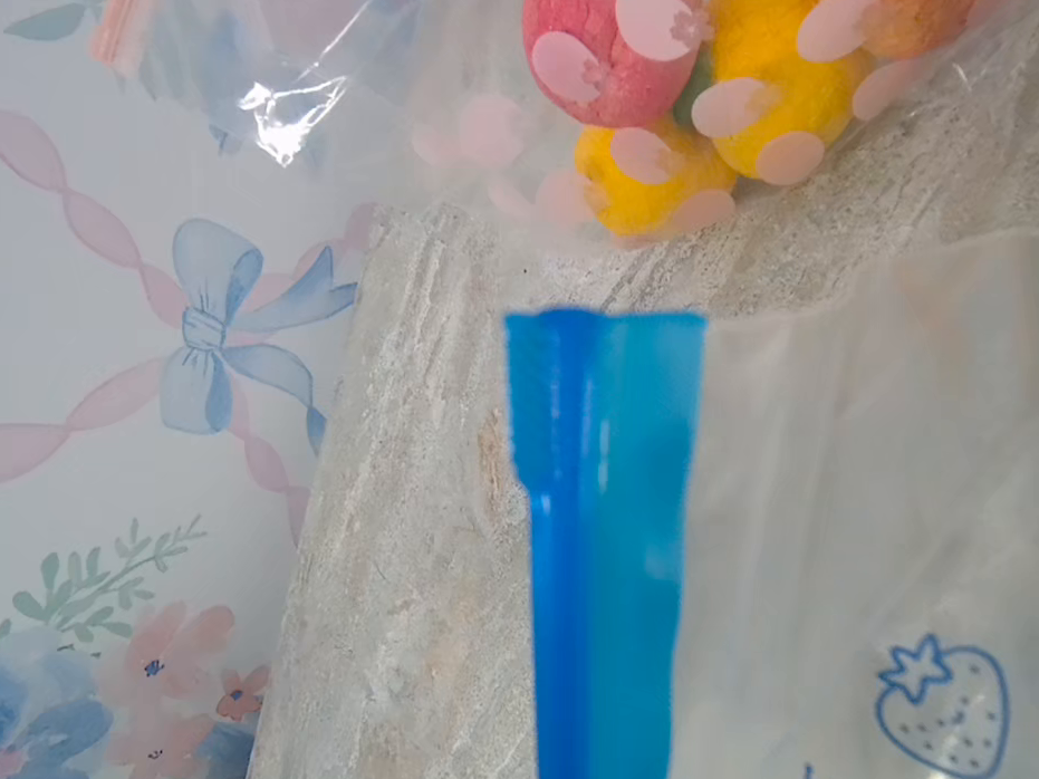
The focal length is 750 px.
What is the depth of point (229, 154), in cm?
53.7
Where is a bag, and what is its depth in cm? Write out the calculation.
Location: (555, 27)
Opposite edges: (96, 37), (998, 37)
Size in the image = 998 − 96 = 902 px
Physical size ≈ 29.6 cm
Depth = focal length × physical size ÷ size in the image = 750 × 29.6 ÷ 902 = 24.6 cm
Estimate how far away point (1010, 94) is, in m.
0.254
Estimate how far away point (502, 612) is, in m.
0.386
